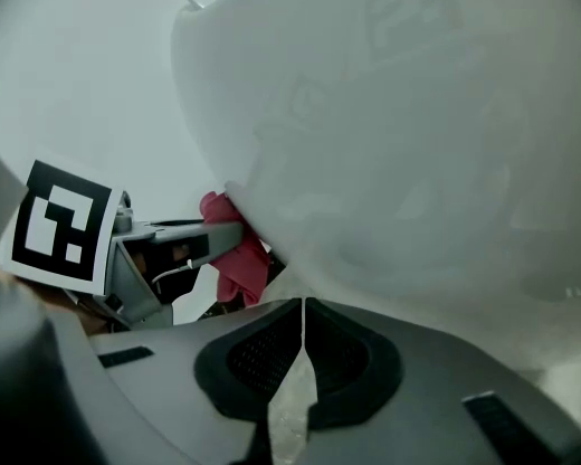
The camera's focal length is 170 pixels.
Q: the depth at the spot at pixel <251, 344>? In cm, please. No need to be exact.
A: 7cm
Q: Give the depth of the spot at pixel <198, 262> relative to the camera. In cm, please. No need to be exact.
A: 13cm
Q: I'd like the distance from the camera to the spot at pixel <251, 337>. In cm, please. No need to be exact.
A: 7cm
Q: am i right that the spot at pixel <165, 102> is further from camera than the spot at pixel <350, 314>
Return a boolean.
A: true
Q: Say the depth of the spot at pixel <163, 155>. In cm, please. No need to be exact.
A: 33cm
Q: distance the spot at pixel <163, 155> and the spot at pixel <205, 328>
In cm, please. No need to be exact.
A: 43cm
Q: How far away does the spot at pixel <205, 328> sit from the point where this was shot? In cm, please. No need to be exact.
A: 7cm
